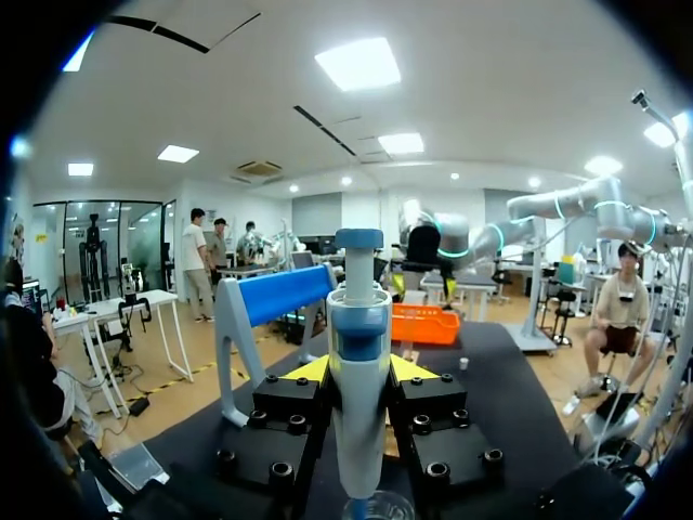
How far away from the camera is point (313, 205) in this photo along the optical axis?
6.264m

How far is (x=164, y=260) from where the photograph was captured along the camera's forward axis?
4087mm

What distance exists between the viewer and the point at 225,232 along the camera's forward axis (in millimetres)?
4452

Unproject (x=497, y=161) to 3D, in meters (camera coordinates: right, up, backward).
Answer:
(2.515, 1.959, -3.239)

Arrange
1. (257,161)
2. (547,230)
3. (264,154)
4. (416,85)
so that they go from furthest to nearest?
(547,230), (257,161), (264,154), (416,85)

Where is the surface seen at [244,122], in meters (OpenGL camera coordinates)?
(-1.385, 1.810, -2.132)

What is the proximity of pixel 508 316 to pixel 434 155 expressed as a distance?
116.32 inches

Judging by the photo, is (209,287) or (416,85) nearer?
(416,85)

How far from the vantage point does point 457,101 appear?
69.79 inches

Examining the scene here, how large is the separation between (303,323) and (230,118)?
106.06 inches

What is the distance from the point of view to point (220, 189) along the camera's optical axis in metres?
4.264

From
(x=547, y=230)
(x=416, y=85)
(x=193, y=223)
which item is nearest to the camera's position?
(x=416, y=85)

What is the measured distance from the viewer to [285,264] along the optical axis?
3.054 meters

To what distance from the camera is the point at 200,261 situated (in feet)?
9.161

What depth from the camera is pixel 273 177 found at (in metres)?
4.479

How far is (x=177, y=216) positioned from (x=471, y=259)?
5.193 m

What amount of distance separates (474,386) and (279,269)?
9.717 ft

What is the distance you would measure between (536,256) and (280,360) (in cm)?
272.5

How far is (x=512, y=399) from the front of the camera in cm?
35.7

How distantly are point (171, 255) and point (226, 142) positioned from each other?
348.6 cm

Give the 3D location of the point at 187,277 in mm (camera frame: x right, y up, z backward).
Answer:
(-2562, -105, -2790)

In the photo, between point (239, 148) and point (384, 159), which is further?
point (384, 159)

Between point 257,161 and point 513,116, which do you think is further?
point 257,161
